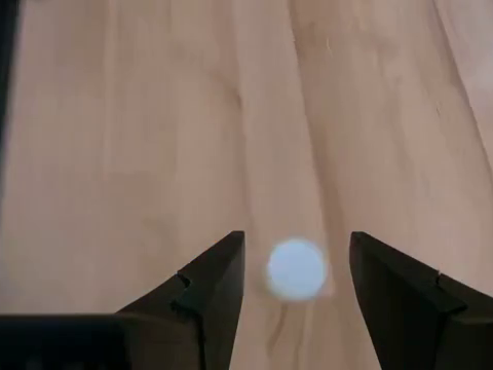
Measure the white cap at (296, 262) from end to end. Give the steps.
Actual size ~ 2.8 cm
Endpoints: (296, 238), (296, 301)
Size in pixels = 301 - 238 = 63 px
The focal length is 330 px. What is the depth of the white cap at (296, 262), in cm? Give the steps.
Distance = focal length * actual size / size in pixels = 330 * 2.8 / 63 = 14.7 cm
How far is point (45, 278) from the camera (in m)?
0.19
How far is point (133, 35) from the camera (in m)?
0.25
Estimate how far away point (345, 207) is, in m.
0.23
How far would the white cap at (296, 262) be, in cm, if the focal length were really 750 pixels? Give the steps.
Distance = focal length * actual size / size in pixels = 750 * 2.8 / 63 = 33.3 cm
